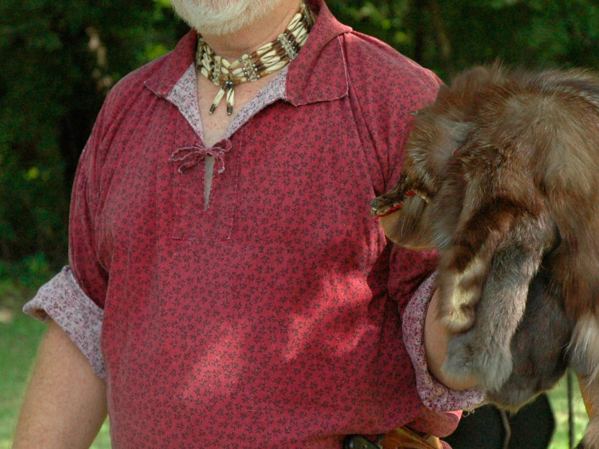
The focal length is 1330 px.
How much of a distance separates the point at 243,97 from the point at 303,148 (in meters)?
0.16

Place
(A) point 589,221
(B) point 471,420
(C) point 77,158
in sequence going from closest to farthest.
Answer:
(A) point 589,221, (B) point 471,420, (C) point 77,158

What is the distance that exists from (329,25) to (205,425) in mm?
638

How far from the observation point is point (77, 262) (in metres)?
2.17

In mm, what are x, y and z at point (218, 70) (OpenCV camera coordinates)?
(-124, -238, 2055)

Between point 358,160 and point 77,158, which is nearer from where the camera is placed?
point 358,160

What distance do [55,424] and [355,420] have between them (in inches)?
21.3

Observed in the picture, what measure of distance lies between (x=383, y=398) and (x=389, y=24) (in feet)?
29.4

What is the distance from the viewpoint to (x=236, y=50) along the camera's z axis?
6.70ft

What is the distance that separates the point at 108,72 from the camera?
34.7 ft

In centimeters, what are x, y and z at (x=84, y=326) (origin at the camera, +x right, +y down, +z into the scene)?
(-34, 16, 215)

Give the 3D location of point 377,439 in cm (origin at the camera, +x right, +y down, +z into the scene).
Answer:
(11, 31, 191)

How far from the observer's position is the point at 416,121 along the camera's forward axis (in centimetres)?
159

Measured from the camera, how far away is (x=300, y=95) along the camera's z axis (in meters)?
1.94

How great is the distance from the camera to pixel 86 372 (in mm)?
2174

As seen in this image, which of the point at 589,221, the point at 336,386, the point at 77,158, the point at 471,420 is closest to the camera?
the point at 589,221

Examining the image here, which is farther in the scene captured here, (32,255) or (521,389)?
(32,255)

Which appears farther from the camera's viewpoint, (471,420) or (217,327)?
(471,420)

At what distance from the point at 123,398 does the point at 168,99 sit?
0.46 m

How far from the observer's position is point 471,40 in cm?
1012

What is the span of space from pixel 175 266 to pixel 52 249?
31.0 feet

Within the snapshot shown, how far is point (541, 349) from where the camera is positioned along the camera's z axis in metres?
1.43

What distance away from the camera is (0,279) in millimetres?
10888
